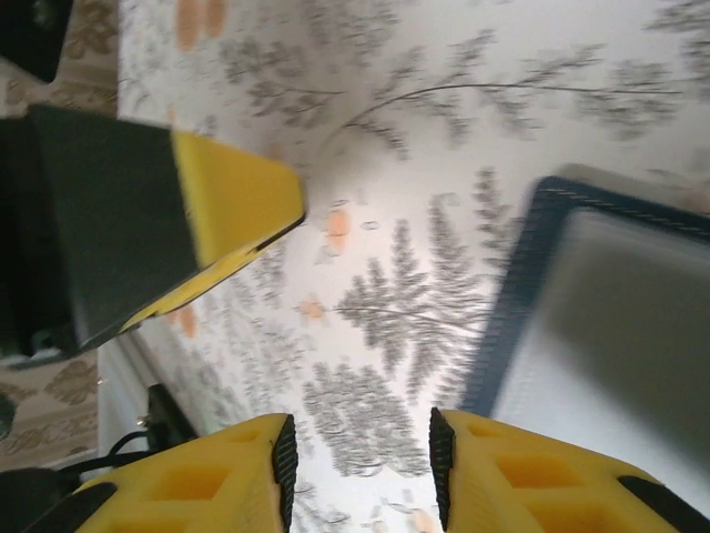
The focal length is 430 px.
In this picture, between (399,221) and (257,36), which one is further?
(257,36)

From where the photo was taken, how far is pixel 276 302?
8.89 inches

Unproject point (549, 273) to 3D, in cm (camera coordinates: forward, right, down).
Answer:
(12.1, 5.3, 0.2)

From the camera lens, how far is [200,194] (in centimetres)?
10.8

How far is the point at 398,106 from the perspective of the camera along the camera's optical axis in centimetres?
15.5

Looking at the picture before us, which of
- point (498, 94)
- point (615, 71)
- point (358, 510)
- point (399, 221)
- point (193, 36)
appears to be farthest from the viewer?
point (193, 36)

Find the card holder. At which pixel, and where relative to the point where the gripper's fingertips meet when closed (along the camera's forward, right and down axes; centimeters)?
(599, 312), offset (1.9, 6.2, -2.4)

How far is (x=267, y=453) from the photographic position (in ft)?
0.241

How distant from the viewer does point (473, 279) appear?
13.9 centimetres

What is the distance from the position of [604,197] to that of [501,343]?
5.1 cm

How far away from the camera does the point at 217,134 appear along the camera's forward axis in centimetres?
25.7

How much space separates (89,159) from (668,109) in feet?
0.445

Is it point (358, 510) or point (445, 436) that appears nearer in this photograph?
point (445, 436)

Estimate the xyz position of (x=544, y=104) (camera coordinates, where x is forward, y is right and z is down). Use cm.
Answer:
(11.8, 5.1, -4.4)

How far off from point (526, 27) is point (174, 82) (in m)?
0.257

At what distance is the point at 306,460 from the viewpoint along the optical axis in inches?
8.65

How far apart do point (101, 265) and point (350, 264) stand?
0.098 m

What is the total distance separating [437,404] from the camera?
0.154m
